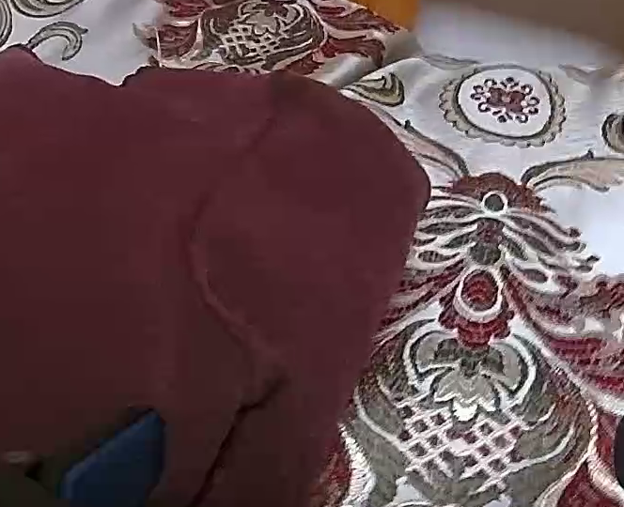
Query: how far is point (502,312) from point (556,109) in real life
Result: 16.7 centimeters
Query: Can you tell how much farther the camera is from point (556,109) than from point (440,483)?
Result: 15.0 centimeters
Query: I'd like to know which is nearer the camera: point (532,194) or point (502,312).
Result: point (502,312)
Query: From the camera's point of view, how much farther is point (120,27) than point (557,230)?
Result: 12.4 centimeters
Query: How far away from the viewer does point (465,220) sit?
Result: 24.9 centimeters
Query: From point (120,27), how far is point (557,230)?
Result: 26.5 centimeters
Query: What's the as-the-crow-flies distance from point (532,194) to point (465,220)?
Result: 4.1 centimeters
